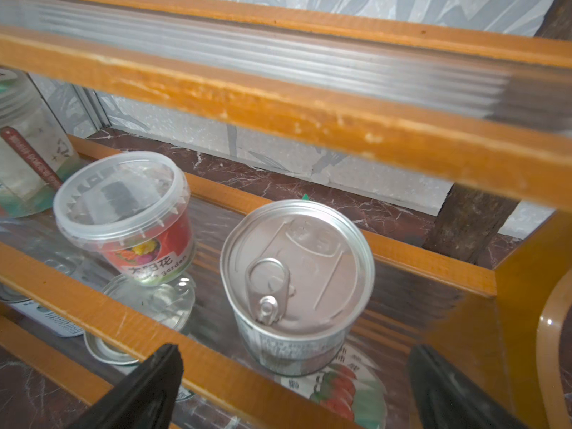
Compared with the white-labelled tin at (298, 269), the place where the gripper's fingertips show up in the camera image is lower.
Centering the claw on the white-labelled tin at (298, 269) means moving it 0.1 cm right and 1.3 cm up.
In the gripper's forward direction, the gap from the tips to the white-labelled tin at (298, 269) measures 3.4 cm.
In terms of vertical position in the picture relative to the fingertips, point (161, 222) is further up.
